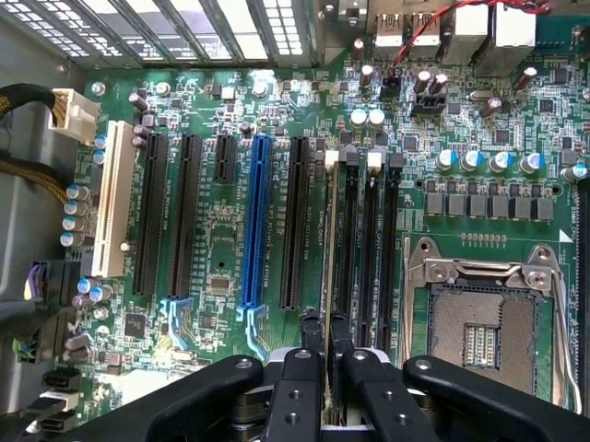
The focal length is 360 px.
From the viewpoint of this photo, the point at <166, 338> is 200 mm away.
From the lens, the point at <123, 26> is about 177 mm away.
The point at <82, 91> sits 221 mm from the camera.
The estimated depth of the point at <495, 238> from the camera is 180 mm.
